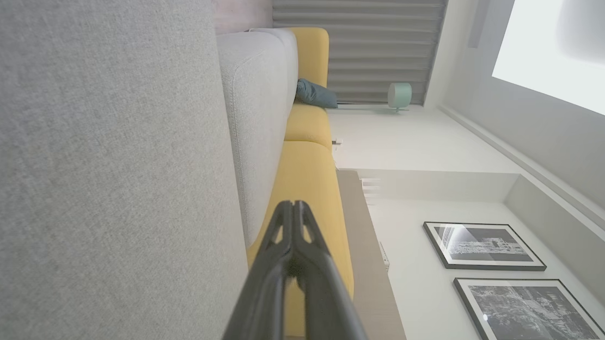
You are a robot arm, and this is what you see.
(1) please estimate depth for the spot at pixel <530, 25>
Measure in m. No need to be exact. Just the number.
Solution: 2.4
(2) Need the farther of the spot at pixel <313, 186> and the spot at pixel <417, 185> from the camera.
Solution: spot at pixel <417, 185>
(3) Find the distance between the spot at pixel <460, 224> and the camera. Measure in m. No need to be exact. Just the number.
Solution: 1.9
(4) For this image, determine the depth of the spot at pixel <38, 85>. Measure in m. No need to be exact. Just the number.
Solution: 0.1
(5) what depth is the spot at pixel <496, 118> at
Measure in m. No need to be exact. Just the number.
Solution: 2.7
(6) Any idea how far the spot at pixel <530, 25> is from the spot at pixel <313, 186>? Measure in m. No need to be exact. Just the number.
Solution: 2.7
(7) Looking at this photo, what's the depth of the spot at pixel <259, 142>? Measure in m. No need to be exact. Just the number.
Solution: 0.7
